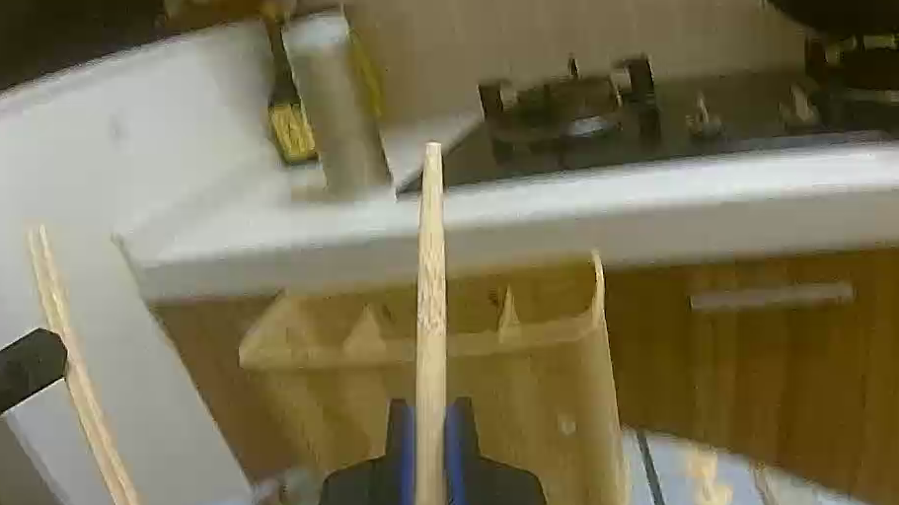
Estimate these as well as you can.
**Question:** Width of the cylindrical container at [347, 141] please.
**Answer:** 2.7 inches

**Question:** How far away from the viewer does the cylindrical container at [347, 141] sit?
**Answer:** 24.9 inches

